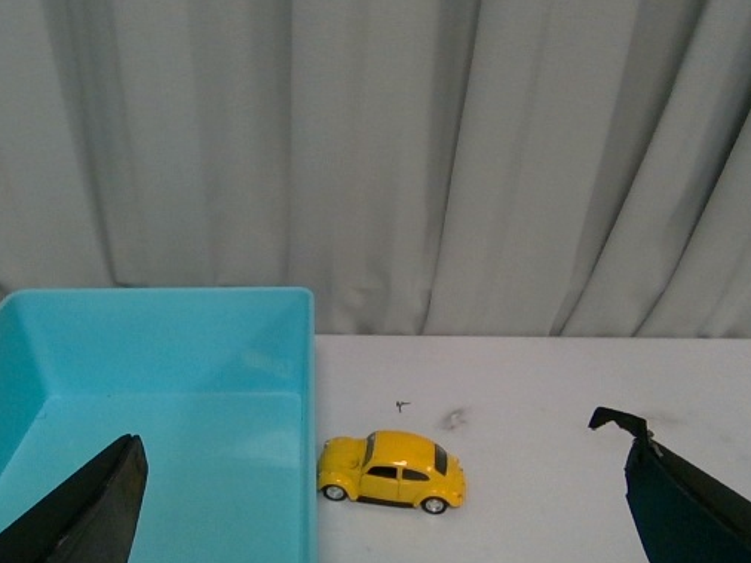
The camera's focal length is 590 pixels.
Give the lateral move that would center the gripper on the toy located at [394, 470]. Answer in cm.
4.2 cm to the right
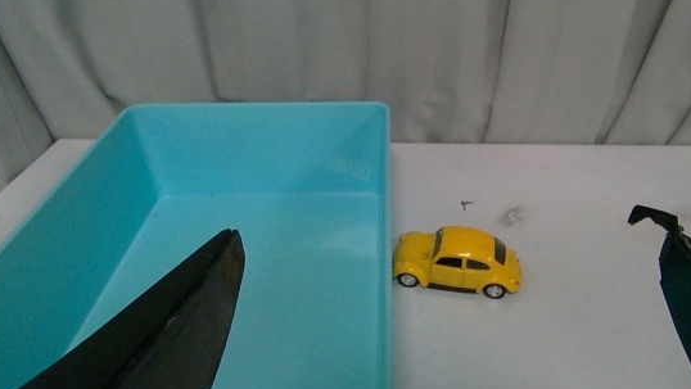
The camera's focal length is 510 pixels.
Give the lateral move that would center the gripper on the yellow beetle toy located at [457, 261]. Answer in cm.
4.1 cm to the right
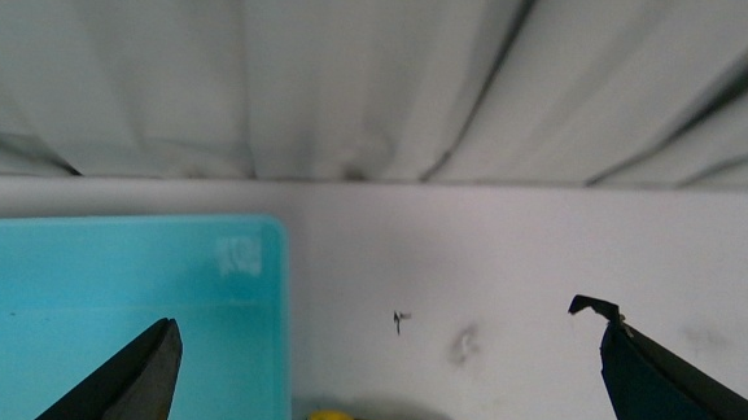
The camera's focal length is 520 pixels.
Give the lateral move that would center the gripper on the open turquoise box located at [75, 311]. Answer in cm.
17.5 cm to the left
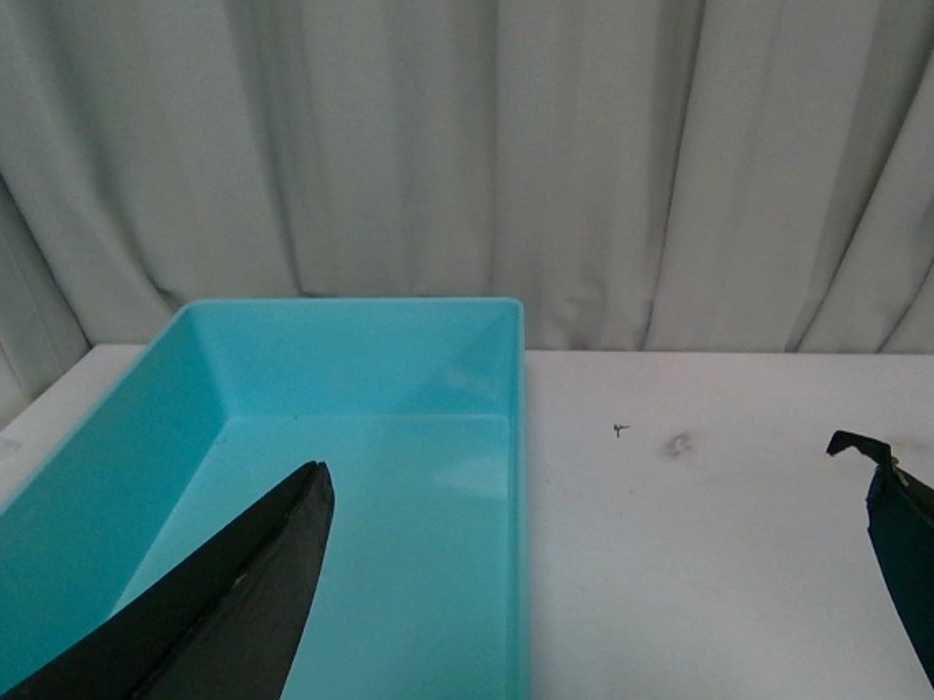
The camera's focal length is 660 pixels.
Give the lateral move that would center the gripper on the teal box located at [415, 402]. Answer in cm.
9.6 cm to the left
